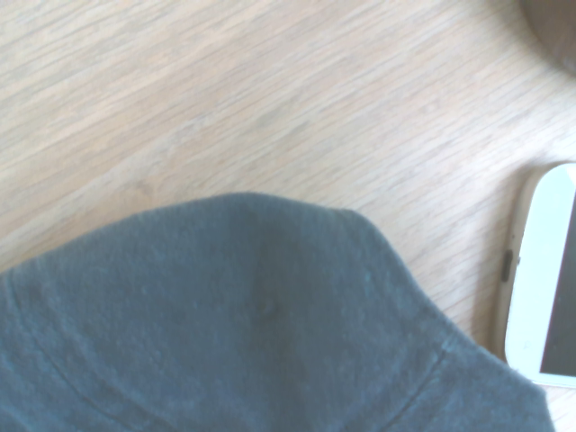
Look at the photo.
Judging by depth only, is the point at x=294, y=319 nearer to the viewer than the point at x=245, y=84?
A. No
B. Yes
B
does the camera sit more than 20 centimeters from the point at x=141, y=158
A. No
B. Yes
A
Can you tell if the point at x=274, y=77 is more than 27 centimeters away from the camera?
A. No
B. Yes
A
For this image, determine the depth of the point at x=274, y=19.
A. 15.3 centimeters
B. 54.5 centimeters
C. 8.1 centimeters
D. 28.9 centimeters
A
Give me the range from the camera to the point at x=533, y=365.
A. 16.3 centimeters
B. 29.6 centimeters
A
